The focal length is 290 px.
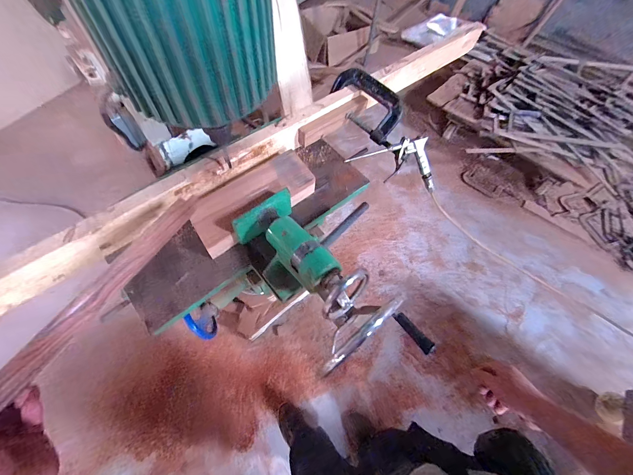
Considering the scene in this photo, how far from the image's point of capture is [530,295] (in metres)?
1.460

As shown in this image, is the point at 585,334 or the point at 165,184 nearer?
the point at 165,184

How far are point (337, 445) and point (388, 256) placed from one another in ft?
2.831

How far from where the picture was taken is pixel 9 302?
1.539ft

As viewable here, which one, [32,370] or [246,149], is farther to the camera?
[246,149]

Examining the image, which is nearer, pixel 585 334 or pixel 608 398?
pixel 608 398

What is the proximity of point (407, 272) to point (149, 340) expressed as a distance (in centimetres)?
122.4

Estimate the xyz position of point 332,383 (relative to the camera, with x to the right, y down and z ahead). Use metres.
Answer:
(0.069, 0.622, 1.239)

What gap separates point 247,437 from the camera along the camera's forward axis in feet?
3.728

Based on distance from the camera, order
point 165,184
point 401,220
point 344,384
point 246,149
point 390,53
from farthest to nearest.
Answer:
1. point 390,53
2. point 401,220
3. point 344,384
4. point 246,149
5. point 165,184

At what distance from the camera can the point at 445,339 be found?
4.511 feet

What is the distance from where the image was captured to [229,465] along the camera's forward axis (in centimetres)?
109.4

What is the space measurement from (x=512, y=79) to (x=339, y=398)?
76.42 inches

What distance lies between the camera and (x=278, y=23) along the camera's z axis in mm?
1228

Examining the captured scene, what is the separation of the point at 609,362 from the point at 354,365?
1.151 metres

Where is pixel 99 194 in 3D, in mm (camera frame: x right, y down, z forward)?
(-1127, -221, 1515)

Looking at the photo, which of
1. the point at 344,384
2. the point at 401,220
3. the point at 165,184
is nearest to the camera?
the point at 165,184

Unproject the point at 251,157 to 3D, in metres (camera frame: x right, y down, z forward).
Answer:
(-0.135, -0.168, 0.611)

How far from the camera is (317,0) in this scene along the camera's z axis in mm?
2173

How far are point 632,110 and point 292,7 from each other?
1.923 metres

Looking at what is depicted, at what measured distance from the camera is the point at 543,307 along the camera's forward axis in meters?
1.431

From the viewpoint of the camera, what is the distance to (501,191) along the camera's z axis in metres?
1.728

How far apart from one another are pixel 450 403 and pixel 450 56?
4.157 feet
